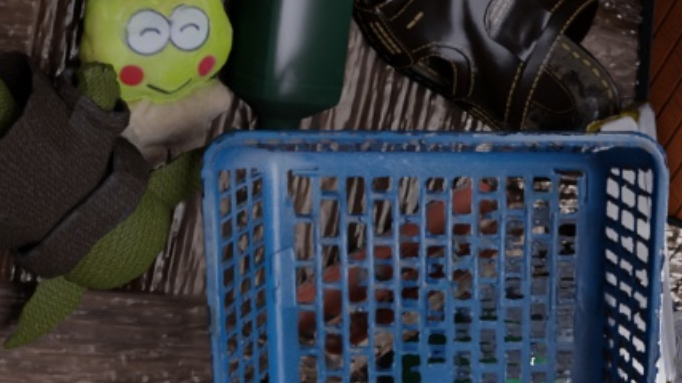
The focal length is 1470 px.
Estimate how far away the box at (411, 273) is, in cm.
97.8
